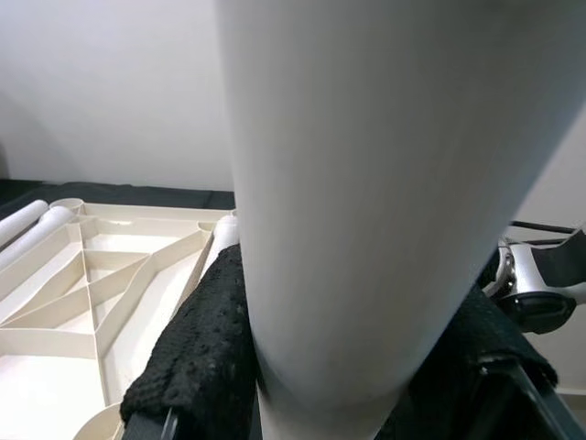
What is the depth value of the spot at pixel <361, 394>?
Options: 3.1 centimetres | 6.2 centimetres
6.2 centimetres
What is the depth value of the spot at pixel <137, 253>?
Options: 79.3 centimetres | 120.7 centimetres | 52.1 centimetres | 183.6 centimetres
52.1 centimetres
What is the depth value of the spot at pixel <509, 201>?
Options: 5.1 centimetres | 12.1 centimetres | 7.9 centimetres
5.1 centimetres
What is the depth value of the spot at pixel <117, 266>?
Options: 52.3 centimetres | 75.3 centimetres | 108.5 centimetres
52.3 centimetres
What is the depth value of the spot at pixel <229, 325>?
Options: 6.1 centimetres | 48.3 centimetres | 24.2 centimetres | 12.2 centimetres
6.1 centimetres
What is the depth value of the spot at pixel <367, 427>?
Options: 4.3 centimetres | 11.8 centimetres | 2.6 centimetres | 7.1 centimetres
7.1 centimetres
